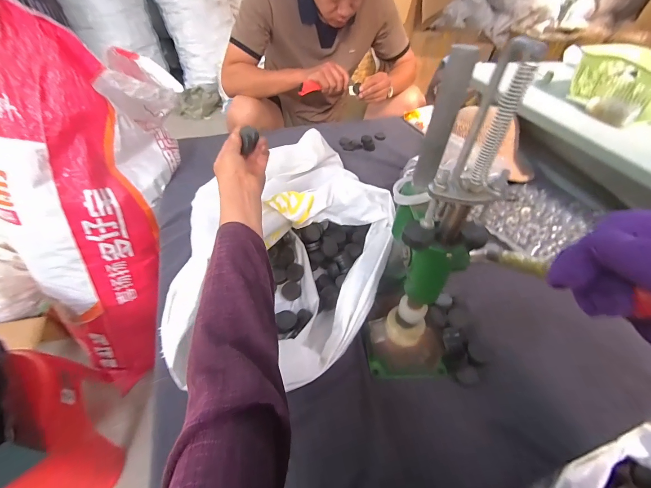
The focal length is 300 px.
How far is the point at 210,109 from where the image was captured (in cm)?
219.4

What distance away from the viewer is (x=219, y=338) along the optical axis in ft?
0.917

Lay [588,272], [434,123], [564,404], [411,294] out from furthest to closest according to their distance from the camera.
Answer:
[564,404] → [411,294] → [434,123] → [588,272]

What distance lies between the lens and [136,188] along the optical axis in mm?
684

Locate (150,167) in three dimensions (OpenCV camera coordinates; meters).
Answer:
(-0.416, -0.181, 0.718)

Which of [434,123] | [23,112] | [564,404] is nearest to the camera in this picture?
[434,123]

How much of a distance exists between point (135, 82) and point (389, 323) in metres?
0.669

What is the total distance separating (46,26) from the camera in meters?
0.500

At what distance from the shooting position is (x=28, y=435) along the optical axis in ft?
1.753

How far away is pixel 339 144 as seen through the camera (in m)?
0.910

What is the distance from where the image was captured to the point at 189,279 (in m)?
0.446

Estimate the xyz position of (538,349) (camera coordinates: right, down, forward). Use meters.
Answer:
(0.345, 0.171, 0.488)

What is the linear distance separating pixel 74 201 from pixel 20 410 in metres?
0.389

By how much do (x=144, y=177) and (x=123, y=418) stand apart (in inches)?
27.91

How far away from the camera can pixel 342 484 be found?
370mm

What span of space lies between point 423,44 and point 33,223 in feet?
8.621

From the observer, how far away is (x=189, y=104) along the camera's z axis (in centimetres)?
210.6

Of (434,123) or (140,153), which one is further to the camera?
(140,153)

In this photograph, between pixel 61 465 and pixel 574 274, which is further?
pixel 61 465

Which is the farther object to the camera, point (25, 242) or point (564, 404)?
point (25, 242)

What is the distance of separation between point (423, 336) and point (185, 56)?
2644 mm

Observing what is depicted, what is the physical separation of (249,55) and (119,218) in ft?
1.980

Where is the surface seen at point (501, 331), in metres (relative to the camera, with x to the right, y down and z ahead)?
(0.298, 0.148, 0.510)
